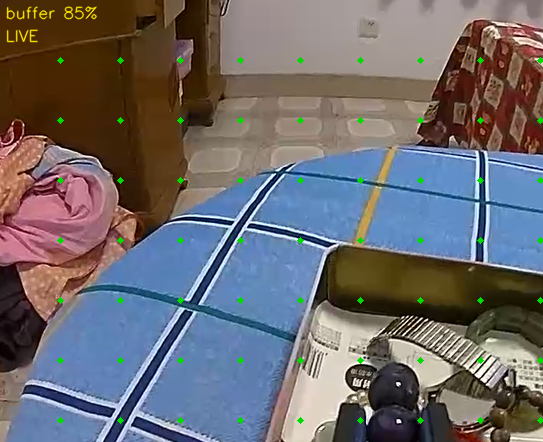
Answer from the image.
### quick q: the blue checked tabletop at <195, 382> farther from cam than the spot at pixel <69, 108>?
no

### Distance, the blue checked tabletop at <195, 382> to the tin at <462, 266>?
5.7 inches

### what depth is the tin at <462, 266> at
9.1 inches

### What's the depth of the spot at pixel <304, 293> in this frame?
10.6 inches

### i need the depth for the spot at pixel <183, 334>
9.7 inches

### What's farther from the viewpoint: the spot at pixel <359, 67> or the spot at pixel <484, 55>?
the spot at pixel <359, 67>

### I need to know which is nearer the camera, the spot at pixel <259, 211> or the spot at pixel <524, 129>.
the spot at pixel <259, 211>

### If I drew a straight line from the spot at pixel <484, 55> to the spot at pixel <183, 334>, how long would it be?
46.2 inches

